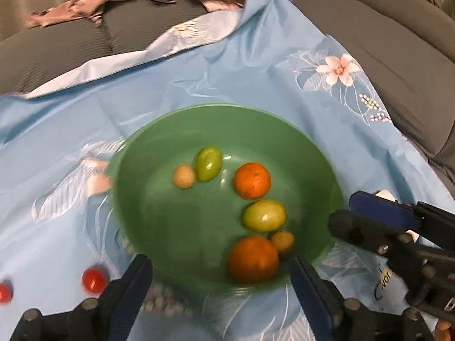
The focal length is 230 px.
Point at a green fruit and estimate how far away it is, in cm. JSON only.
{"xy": [209, 162], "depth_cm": 26.0}
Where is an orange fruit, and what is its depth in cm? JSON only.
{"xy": [253, 262], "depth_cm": 18.5}
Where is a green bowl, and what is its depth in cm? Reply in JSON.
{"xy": [189, 230], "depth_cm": 23.3}
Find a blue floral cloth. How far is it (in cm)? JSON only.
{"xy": [257, 62], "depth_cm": 50.4}
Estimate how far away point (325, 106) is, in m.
0.440
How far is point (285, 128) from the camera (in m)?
0.242
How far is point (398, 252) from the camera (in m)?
0.087
